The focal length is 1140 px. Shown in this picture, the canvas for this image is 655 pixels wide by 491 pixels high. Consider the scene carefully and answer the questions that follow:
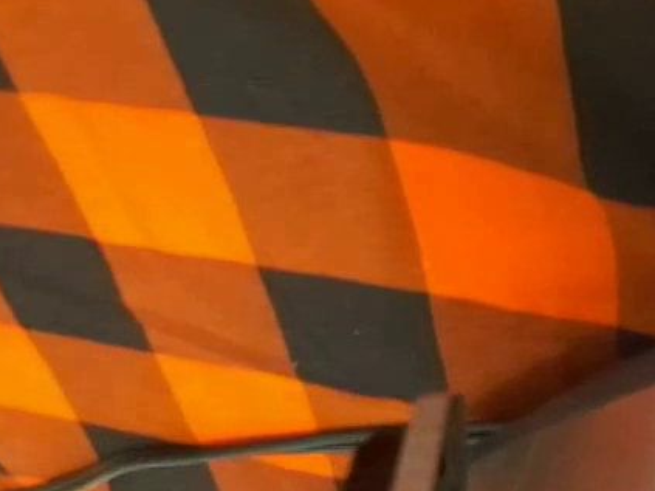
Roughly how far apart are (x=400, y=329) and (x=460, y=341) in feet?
0.05

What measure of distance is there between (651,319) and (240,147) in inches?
3.72

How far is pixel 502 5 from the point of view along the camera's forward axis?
185mm

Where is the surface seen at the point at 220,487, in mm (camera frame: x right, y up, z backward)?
(-33, -77, -372)

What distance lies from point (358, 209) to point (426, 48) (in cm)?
5.4

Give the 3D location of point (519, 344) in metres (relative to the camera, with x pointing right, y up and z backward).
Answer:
(0.043, -0.022, -0.255)

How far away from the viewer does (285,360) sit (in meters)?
0.30

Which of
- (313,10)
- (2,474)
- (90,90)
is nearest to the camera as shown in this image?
(313,10)

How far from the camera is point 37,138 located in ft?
0.92

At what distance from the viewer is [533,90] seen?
0.638 ft

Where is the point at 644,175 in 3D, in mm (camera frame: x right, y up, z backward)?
(55, 12, -193)

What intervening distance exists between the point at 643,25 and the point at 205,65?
0.10m

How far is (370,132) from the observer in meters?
0.23

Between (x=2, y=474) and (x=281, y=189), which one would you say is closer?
(x=281, y=189)

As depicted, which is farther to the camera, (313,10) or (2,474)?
(2,474)

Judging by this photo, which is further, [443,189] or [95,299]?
[95,299]

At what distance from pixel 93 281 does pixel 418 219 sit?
0.11 metres

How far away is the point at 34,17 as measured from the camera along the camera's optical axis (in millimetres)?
252

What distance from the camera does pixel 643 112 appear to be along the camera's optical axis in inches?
7.16

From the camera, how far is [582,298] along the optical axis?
229mm

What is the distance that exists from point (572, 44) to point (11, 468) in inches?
12.16

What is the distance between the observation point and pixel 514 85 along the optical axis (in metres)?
0.20

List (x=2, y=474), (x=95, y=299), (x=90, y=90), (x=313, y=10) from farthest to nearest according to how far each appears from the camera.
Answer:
(x=2, y=474), (x=95, y=299), (x=90, y=90), (x=313, y=10)
